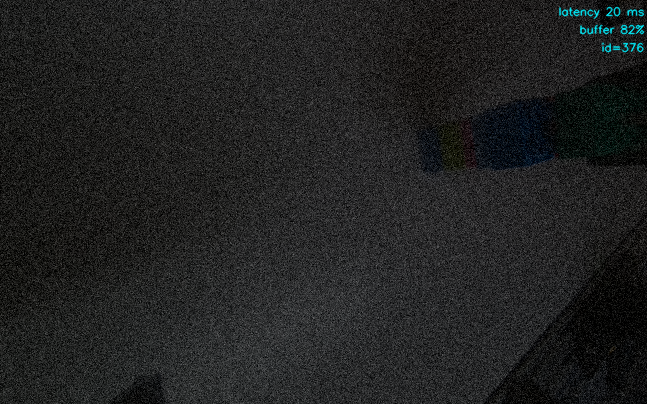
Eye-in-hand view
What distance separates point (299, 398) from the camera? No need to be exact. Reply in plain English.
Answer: About 8 in.
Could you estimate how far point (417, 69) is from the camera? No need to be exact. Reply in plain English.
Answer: Around 10 in.
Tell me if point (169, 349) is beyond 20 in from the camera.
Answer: No
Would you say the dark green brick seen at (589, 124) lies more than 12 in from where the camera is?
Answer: No
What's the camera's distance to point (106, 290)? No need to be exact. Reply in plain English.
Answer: It's about 6 in away.
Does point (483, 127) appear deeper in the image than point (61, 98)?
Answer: Yes
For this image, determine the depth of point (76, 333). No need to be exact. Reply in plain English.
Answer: Roughly 6 in.
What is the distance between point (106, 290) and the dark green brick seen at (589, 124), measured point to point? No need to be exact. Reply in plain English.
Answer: Around 9 in, point to point.
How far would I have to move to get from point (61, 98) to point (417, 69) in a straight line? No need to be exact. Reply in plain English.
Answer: They're about 9 in apart.
